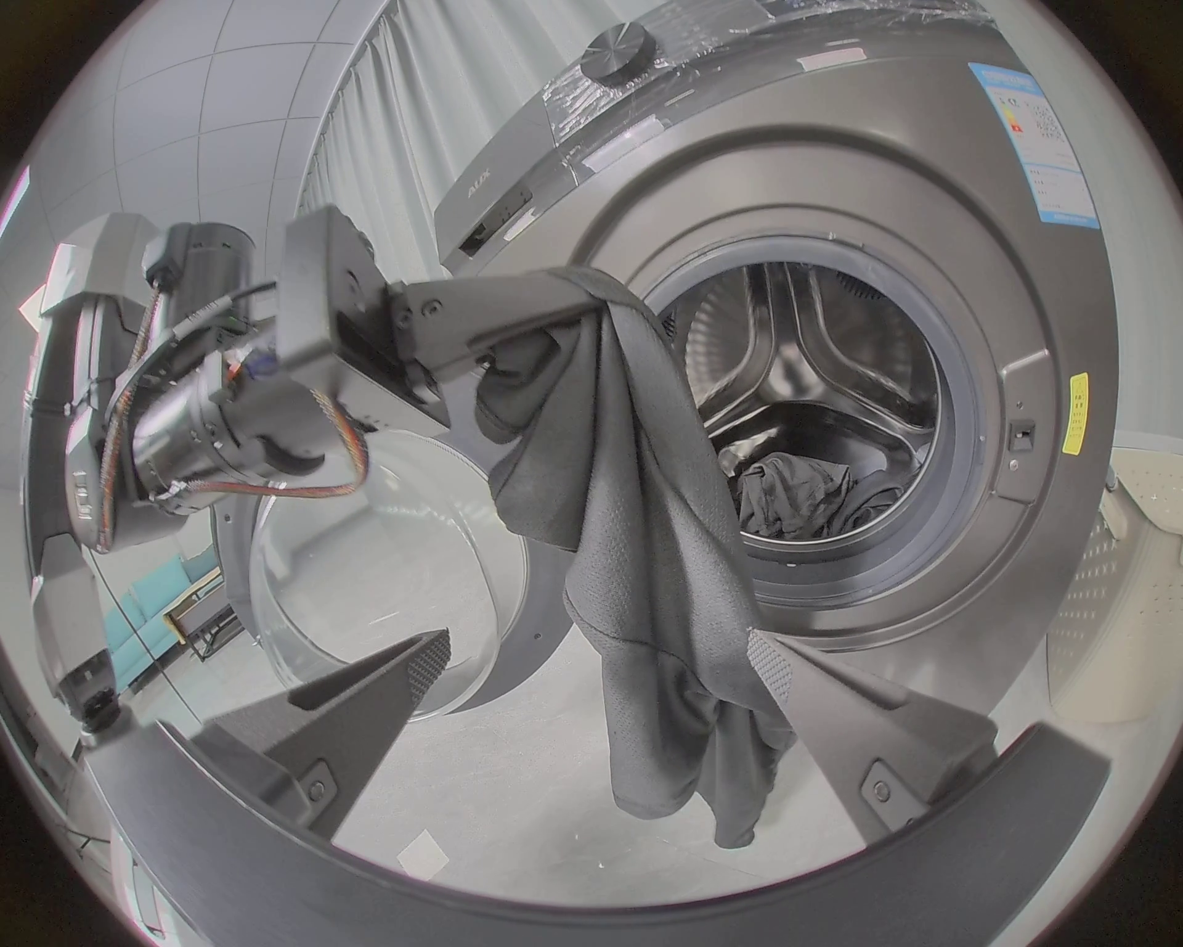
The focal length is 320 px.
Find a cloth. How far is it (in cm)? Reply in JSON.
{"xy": [790, 498], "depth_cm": 36.6}
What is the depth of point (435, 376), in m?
0.10
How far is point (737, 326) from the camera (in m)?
0.46
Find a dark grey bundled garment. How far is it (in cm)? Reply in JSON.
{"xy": [613, 475], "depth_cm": 11.6}
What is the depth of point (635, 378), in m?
0.12
